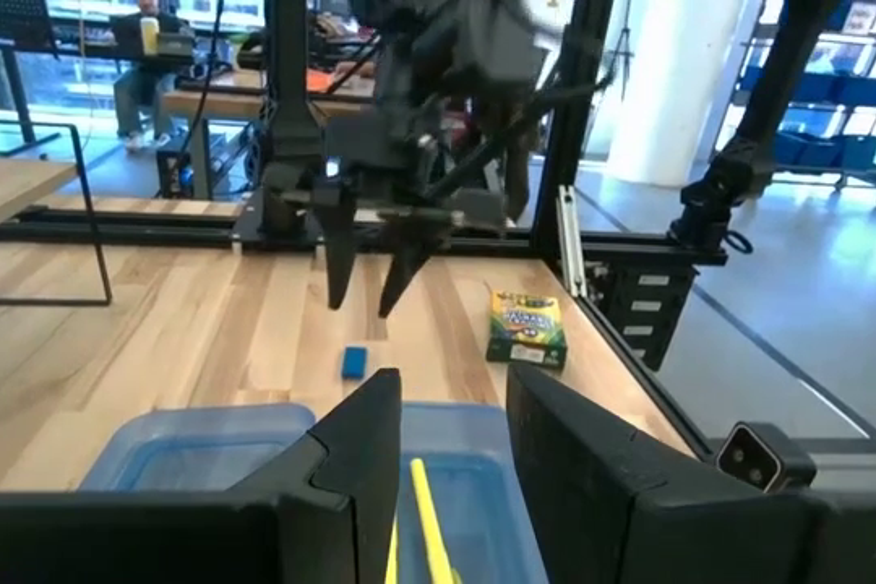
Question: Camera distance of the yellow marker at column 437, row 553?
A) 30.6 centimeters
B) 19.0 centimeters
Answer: A) 30.6 centimeters

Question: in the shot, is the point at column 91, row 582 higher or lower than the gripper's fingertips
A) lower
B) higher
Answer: A) lower

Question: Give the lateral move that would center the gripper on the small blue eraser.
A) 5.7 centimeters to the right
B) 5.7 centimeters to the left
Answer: B) 5.7 centimeters to the left

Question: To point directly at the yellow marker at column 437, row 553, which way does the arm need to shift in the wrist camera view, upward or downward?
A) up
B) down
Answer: B) down

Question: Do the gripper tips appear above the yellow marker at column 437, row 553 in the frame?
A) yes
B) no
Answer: A) yes

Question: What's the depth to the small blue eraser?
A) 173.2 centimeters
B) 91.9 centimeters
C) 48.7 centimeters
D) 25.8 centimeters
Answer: C) 48.7 centimeters

